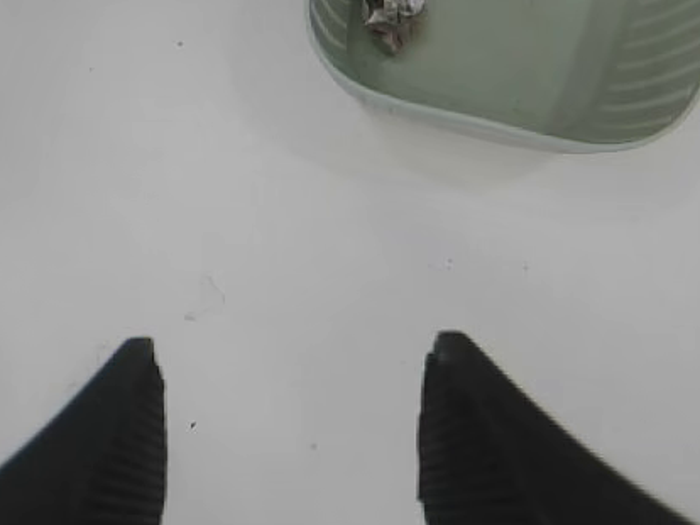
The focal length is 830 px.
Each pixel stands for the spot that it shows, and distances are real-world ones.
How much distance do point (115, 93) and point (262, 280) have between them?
4.58 inches

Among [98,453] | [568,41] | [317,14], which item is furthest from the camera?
[568,41]

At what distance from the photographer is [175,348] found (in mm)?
395

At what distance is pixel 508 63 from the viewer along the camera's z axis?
0.389 m

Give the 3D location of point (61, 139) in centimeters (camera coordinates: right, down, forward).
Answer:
(-14.1, -6.0, 39.5)

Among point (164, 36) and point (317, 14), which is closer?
point (317, 14)

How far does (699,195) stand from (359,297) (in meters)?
0.162

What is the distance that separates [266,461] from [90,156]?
167mm

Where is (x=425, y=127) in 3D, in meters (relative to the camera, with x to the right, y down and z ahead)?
(0.036, -0.064, 0.393)

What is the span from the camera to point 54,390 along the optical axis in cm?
39.5

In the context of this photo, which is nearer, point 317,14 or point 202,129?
point 317,14

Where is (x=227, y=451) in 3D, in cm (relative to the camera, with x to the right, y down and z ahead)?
(-5.7, 8.7, 39.5)

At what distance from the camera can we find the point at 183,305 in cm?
39.4

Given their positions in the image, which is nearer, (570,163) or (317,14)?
(317,14)

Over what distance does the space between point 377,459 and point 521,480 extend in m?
0.318

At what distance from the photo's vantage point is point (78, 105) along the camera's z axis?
395 millimetres

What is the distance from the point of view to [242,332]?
39.4cm

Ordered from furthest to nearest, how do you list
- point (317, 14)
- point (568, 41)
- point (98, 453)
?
1. point (568, 41)
2. point (317, 14)
3. point (98, 453)

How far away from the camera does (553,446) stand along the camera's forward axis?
90 millimetres

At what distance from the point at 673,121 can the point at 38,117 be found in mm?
284

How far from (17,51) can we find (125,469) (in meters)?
0.353

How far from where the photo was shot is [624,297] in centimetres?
39.3

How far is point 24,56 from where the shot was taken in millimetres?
395
